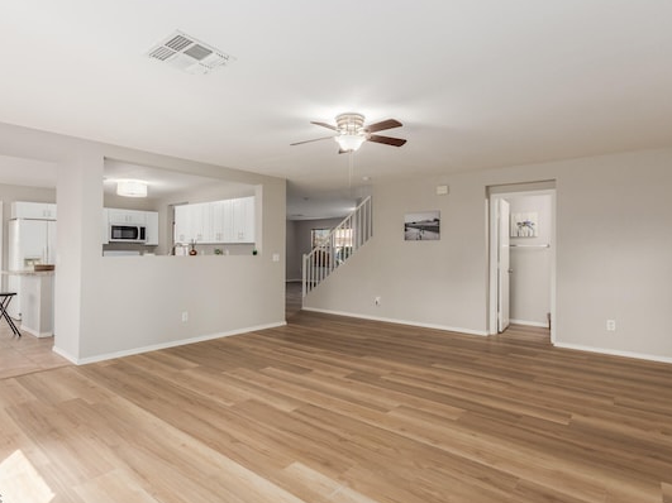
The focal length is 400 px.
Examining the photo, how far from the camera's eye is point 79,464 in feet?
7.48

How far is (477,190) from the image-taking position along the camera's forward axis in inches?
242

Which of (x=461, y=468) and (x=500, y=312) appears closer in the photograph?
(x=461, y=468)

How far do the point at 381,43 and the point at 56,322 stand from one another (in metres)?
4.84

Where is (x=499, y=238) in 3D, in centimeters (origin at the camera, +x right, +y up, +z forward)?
(254, 21, 633)

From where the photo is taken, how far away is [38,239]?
7251 mm

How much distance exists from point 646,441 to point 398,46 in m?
3.07

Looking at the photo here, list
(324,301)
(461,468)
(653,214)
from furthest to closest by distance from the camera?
(324,301), (653,214), (461,468)

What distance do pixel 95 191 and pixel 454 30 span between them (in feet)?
13.3

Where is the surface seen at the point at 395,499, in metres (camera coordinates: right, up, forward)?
(0.30, -1.28, 2.06)

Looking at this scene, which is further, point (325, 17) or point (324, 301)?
point (324, 301)

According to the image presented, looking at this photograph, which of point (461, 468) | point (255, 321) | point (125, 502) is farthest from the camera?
point (255, 321)

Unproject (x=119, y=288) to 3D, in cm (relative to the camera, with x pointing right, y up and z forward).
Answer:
(-258, -45, 463)

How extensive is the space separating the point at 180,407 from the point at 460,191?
16.4 ft

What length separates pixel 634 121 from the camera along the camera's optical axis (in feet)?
12.5

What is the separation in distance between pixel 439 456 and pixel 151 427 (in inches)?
78.3

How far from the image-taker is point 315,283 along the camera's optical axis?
8.54 m

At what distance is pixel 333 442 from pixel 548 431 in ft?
5.07

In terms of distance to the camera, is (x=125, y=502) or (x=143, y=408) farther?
(x=143, y=408)

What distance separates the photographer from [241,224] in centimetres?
716

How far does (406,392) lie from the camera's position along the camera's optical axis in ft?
11.9

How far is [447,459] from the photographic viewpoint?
248 centimetres

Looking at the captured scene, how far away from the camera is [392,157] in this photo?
17.3ft
